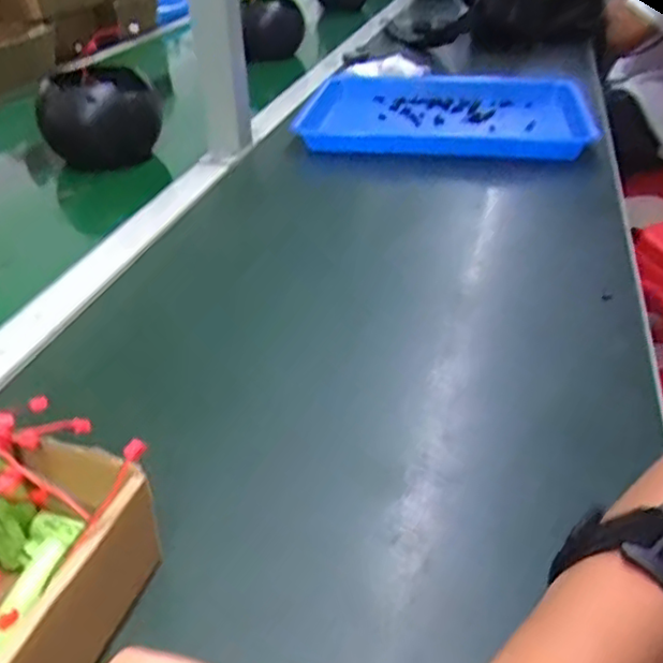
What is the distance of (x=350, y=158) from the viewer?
79.3 cm

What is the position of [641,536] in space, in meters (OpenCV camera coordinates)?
(0.112, 0.075, 0.250)

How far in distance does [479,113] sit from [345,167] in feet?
0.73

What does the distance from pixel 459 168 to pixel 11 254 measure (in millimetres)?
692

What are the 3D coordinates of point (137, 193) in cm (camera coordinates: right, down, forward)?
(-23.5, -16.7, 83.4)

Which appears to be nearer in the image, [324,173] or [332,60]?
[324,173]

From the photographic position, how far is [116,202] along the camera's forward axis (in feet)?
2.67

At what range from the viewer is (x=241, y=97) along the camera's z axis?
0.75 meters

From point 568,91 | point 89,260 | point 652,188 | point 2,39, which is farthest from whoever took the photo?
point 652,188

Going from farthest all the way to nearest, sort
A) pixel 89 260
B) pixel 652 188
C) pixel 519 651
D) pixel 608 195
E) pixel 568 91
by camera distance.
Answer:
pixel 652 188 > pixel 568 91 > pixel 608 195 > pixel 89 260 > pixel 519 651

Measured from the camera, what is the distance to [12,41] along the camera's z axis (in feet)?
3.64

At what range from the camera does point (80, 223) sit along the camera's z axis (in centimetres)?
78.9

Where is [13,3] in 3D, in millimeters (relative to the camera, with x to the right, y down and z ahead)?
(-501, -516, 1084)

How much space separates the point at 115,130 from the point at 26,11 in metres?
0.51

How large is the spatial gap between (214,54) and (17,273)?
539mm

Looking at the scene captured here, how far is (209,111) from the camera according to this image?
74.9 cm

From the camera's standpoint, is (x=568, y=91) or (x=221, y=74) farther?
(x=568, y=91)

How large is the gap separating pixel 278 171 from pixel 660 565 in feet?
2.20

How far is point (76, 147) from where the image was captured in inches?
29.88

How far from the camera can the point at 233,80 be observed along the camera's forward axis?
725mm

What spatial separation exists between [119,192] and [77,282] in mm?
317

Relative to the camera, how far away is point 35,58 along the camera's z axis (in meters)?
1.13

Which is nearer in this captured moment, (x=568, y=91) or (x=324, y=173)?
(x=324, y=173)
